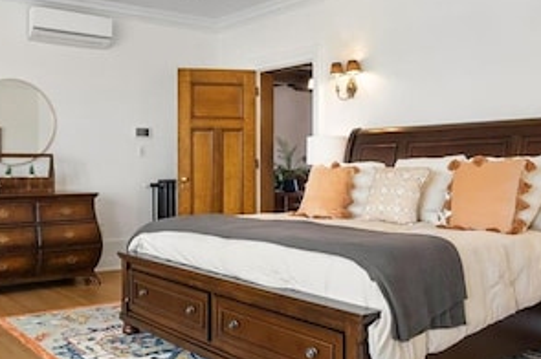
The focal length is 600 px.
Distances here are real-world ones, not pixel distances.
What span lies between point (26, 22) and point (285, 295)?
414 centimetres

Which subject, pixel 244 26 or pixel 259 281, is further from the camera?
pixel 244 26

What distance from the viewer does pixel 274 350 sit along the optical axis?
268cm

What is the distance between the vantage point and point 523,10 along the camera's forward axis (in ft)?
13.8

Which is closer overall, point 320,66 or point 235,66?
point 320,66

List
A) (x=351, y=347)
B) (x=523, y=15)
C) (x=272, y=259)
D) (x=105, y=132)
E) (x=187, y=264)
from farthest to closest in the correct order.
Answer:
1. (x=105, y=132)
2. (x=523, y=15)
3. (x=187, y=264)
4. (x=272, y=259)
5. (x=351, y=347)

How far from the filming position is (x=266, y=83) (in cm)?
647

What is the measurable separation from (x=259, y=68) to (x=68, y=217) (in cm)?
248

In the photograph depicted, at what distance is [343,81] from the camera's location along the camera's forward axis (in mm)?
5345

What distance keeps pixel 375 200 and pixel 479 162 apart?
2.16ft

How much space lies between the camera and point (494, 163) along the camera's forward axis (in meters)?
3.67

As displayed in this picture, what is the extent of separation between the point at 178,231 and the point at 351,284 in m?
1.31

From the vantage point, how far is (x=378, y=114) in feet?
16.8

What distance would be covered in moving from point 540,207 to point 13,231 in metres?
3.86

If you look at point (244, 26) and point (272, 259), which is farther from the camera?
point (244, 26)

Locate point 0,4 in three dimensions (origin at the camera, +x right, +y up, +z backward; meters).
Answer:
(-2.47, 1.60, -5.27)

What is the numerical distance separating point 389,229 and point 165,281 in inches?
50.1

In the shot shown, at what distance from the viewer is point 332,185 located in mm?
4190

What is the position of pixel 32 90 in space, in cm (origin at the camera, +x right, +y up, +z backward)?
(-226, 84, -550)

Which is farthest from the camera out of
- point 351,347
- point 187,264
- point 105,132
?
point 105,132

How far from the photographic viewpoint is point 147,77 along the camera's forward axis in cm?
634

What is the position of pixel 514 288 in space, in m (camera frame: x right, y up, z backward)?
(1.15, -0.52, -3.02)

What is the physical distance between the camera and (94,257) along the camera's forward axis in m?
5.29
